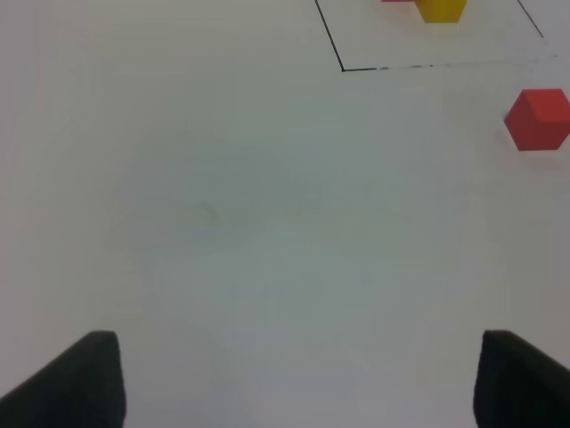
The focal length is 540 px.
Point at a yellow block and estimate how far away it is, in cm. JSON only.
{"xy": [446, 12], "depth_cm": 58.4}
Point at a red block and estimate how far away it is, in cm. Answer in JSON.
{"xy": [537, 122], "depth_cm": 47.1}
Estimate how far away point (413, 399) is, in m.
0.352
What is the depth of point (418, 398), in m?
0.353
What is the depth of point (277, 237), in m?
0.414
